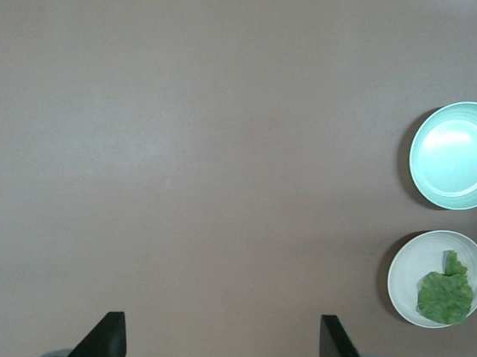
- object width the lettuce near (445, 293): 10.6cm
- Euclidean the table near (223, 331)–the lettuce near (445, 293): 44.7cm
